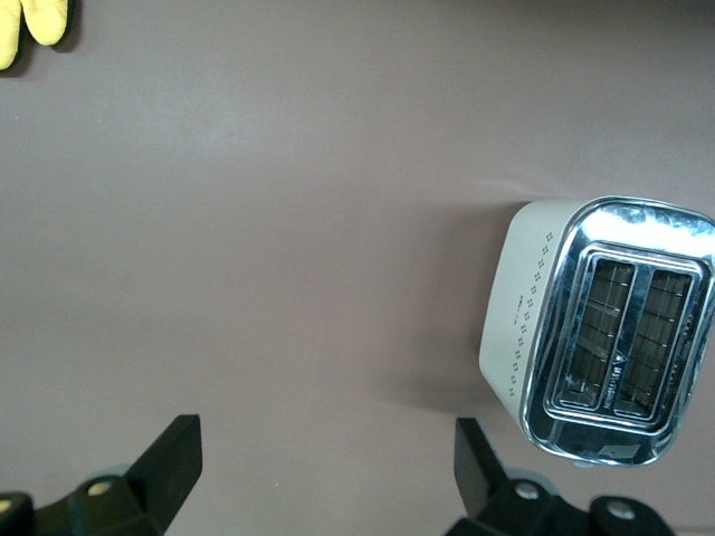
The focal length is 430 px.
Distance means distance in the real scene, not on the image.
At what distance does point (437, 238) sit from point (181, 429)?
1.485 ft

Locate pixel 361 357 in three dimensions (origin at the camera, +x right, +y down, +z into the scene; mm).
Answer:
(1, 117, 574)

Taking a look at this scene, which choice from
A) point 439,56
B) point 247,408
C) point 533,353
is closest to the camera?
point 533,353

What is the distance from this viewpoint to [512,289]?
47.3 cm

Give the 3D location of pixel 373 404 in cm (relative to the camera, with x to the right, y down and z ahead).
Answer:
(1.8, 18.2, 58.3)

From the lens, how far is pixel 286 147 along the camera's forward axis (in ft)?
1.77

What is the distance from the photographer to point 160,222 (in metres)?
0.55

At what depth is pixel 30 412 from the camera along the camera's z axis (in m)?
0.59

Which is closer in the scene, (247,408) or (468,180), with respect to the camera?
(468,180)

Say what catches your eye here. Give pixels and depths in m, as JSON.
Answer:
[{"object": "toaster", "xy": [603, 331], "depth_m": 0.395}]

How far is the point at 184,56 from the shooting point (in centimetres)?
52.6

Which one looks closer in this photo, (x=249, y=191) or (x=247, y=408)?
(x=249, y=191)

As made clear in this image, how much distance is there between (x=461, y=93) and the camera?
1.730ft

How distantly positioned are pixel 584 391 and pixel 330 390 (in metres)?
0.31

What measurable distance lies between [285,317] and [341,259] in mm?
106

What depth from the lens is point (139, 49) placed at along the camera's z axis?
526 mm

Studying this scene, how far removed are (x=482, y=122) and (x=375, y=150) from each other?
135mm

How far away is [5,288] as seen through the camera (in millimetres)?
567
